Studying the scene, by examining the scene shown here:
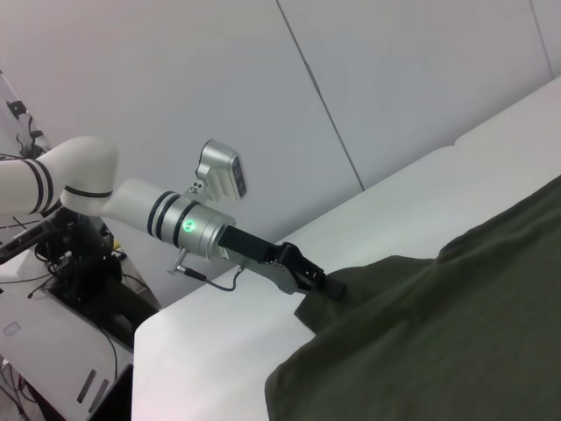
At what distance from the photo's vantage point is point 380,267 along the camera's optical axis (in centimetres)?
65.1

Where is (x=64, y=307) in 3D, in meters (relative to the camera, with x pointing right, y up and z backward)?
(-0.696, -0.300, -1.687)

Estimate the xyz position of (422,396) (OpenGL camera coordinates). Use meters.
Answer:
(0.113, -0.153, -0.445)

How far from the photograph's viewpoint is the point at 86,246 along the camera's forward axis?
1.583 meters

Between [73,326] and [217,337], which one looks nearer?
[217,337]

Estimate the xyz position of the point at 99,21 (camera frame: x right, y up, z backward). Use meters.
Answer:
(-0.267, 0.273, -0.768)

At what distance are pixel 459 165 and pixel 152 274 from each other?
1.736 ft

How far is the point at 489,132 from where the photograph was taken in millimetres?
861

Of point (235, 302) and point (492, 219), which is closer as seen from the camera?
point (492, 219)

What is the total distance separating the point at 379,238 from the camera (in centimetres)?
73.3

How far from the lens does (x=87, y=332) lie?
67.87 inches

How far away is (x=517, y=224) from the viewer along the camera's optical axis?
1.943ft

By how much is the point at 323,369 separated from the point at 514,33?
692mm

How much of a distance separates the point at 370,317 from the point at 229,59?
1.547 ft

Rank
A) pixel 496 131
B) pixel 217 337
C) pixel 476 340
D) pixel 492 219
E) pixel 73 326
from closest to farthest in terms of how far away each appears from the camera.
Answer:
pixel 476 340 < pixel 492 219 < pixel 217 337 < pixel 496 131 < pixel 73 326

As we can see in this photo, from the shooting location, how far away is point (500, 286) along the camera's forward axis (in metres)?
0.505

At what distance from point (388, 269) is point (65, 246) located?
1204 millimetres

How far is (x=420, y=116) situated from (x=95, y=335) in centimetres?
130.8

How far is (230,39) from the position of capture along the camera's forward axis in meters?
0.813

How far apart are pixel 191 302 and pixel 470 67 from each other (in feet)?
2.000

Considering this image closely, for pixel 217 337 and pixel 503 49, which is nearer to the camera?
pixel 217 337

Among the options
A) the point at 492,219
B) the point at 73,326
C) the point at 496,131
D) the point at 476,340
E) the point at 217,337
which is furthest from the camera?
the point at 73,326

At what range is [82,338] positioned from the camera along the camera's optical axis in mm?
1718
